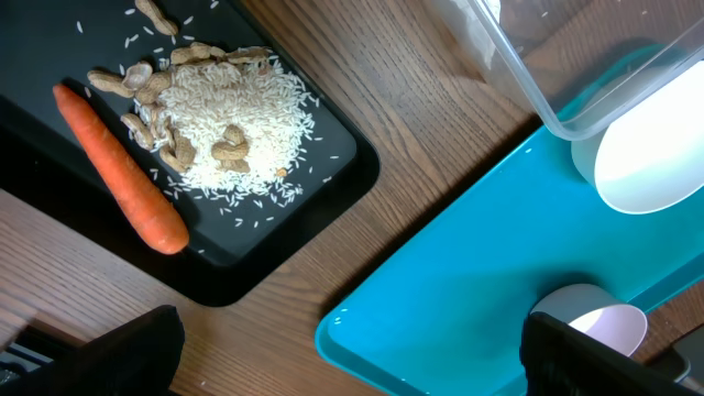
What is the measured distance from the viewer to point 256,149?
10.25 inches

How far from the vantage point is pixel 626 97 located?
192 mm

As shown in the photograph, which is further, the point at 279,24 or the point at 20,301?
the point at 20,301

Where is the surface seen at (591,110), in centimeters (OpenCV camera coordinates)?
(13.6, -5.1, 20.2)

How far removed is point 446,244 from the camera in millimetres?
342

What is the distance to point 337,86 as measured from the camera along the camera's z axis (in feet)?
0.85

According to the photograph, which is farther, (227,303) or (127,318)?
(127,318)

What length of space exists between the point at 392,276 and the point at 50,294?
305 millimetres

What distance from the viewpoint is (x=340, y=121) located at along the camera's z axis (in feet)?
0.89

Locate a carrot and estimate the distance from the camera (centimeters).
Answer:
[121,171], 24.5 centimeters

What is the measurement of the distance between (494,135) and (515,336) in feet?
0.86

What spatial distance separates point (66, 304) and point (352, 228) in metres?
0.26

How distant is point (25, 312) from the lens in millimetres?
312

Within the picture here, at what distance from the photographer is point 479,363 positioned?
44.0cm

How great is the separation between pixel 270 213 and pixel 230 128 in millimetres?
84

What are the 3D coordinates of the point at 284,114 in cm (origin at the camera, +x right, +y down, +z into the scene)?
(-5.0, -6.1, 25.7)

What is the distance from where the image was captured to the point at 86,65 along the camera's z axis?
228 millimetres
